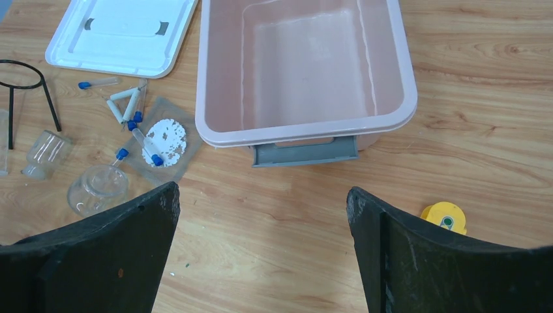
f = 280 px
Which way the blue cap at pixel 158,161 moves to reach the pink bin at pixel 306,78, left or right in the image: right.
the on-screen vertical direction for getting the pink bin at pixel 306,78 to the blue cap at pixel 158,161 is down
